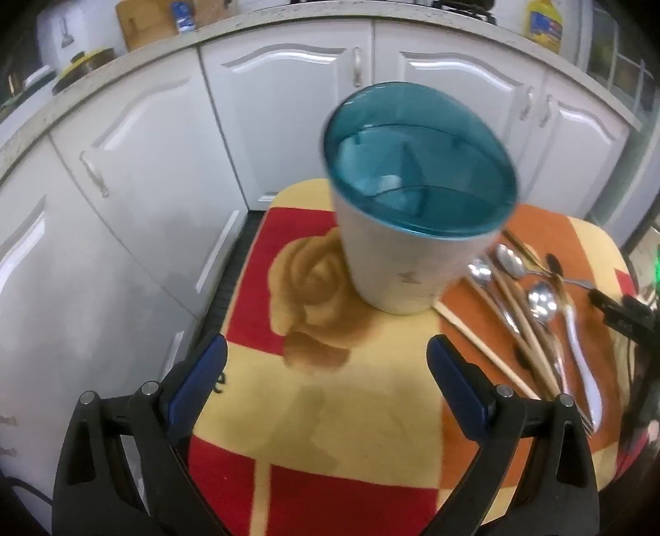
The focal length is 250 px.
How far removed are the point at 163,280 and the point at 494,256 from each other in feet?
2.121

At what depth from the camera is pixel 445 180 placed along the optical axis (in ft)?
0.532

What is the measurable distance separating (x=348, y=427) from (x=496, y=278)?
18.0cm

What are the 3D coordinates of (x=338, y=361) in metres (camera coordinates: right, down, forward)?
(0.009, 0.069, 0.182)

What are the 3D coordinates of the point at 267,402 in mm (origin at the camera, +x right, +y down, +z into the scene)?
(-43, 98, 167)

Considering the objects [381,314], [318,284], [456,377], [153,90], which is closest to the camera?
[456,377]

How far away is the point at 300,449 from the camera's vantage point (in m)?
0.145

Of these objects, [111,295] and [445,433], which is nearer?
[445,433]

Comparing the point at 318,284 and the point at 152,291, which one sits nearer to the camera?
the point at 318,284

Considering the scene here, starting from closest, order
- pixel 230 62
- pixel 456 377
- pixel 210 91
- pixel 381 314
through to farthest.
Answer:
pixel 456 377 < pixel 381 314 < pixel 230 62 < pixel 210 91

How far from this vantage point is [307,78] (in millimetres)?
491

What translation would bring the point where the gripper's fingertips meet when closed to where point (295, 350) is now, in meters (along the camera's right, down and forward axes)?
(-0.024, 0.028, 0.058)

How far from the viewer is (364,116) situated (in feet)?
0.482

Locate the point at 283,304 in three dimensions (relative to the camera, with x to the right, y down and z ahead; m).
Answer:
(-0.036, 0.030, 0.213)

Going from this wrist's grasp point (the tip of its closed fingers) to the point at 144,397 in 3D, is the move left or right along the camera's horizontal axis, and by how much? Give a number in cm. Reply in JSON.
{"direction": "left", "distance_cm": 6.0}

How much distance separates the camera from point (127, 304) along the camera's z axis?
413 mm

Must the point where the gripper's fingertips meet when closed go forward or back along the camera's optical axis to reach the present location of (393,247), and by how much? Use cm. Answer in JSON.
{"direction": "back", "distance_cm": 2.1}

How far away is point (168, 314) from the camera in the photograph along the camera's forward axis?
1.821ft

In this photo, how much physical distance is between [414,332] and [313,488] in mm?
141

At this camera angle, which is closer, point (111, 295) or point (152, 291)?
point (111, 295)

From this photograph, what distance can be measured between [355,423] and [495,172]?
0.189m

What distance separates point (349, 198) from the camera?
0.346ft

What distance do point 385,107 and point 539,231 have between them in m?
0.250

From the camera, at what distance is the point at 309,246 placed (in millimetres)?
246

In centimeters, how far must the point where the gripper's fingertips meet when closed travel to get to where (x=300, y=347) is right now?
6.8

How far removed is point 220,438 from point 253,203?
0.878 m

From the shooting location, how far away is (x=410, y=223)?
96mm
